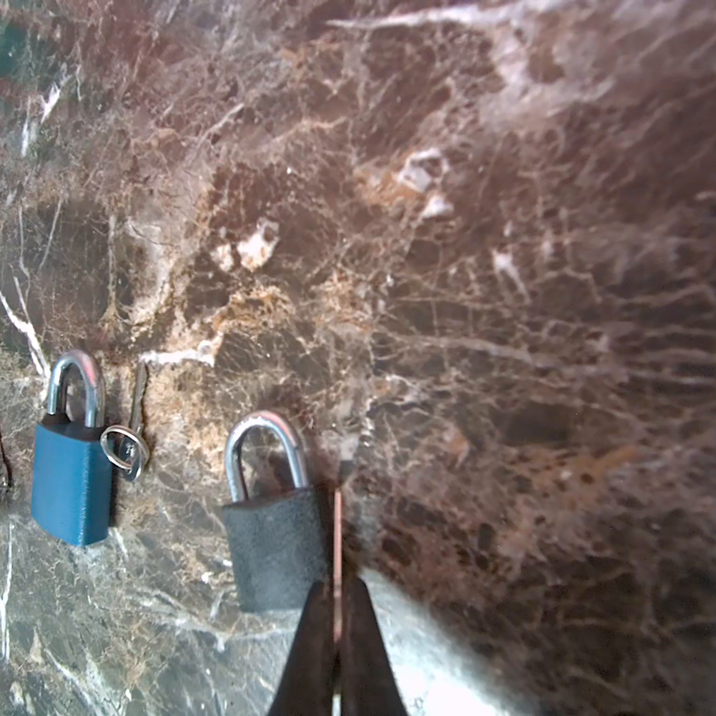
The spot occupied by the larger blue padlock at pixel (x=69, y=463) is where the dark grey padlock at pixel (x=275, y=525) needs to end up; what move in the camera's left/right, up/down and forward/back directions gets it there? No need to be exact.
left 9 centimeters; up 0 centimeters; forward 5 centimeters
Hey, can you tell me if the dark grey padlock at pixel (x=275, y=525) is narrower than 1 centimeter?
nope
